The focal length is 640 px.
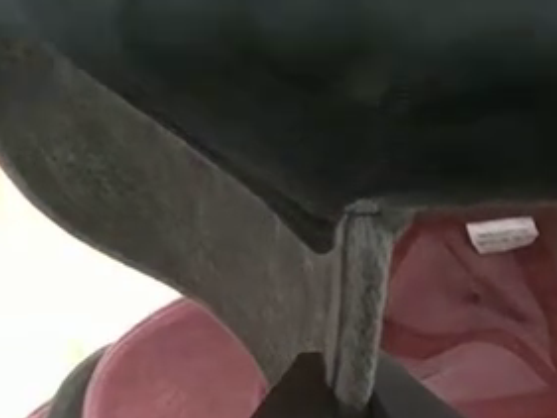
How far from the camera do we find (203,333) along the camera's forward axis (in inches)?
10.72

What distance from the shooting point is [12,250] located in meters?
0.445

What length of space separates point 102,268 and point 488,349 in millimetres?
259

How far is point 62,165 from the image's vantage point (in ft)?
0.463

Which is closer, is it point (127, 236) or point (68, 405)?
point (127, 236)

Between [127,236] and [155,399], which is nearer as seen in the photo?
[127,236]

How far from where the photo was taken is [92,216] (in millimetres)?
143

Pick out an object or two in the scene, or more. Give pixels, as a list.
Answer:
- grey hat (441, 70)

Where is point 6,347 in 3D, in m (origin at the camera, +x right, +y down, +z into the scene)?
(-0.154, 0.079, 0.359)

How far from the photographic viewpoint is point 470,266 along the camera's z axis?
0.927 feet

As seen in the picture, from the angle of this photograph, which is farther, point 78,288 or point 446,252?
point 78,288

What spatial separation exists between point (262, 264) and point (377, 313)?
0.039 metres

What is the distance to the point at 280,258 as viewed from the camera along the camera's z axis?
0.389 ft

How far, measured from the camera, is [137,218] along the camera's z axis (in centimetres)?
13.9

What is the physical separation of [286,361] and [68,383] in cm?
17.0

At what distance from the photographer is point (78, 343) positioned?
36.4 centimetres

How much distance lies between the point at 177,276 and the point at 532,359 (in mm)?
200

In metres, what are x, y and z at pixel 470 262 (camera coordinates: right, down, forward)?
(0.085, 0.024, 0.282)
